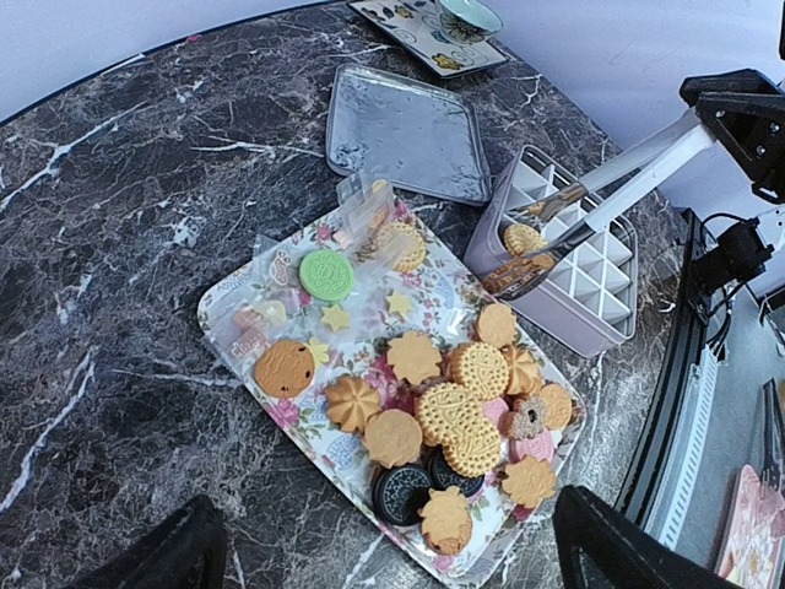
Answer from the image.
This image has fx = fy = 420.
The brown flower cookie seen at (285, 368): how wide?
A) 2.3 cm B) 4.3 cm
B)
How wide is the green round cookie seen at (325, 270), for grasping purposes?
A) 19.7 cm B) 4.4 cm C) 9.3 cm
B)
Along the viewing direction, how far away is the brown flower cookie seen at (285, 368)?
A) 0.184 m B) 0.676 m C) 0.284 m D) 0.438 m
C)
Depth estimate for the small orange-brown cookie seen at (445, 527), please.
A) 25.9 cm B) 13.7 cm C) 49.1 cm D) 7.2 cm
A)
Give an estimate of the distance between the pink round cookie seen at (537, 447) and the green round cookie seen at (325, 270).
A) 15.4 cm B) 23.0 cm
B)
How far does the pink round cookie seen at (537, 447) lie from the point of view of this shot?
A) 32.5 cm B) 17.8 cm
A)
